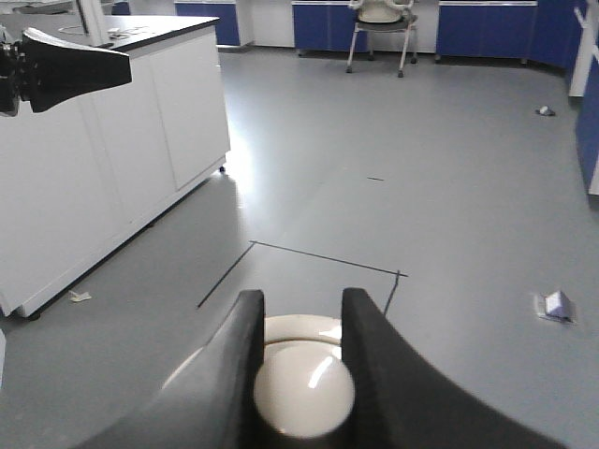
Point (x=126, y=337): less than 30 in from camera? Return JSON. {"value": false}
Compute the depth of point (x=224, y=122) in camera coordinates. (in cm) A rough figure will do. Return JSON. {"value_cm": 247}
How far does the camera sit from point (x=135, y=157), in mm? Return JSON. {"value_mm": 1900}
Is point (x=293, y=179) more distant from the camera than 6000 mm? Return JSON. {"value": false}
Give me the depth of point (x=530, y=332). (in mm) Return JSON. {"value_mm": 1448}
